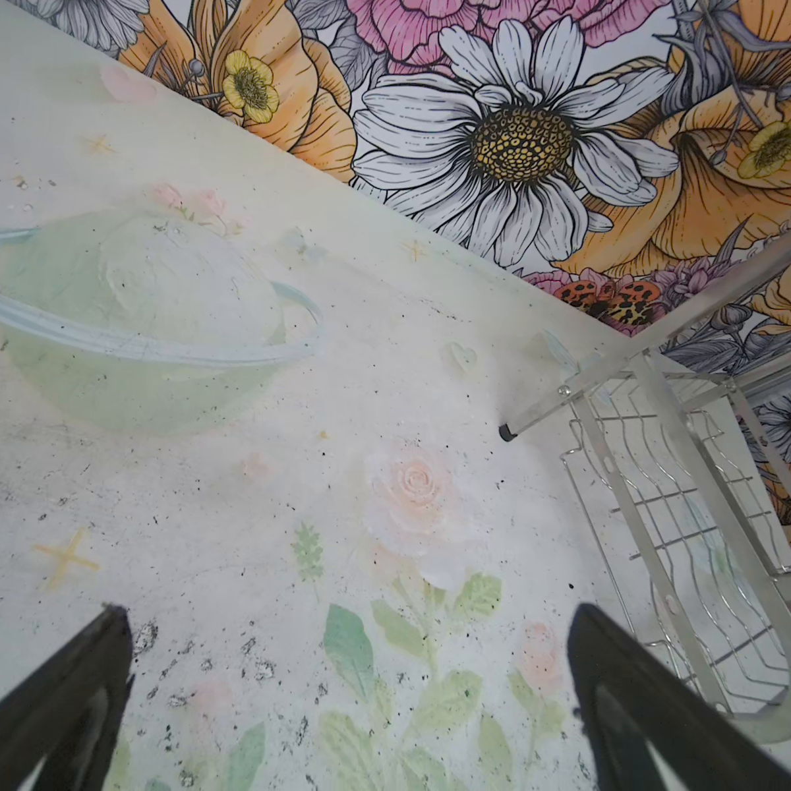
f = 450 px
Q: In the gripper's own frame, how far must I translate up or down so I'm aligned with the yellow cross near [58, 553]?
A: 10.0 cm down
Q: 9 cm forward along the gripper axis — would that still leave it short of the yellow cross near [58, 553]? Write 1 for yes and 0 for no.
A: 1
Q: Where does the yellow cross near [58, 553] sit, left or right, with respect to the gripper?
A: left
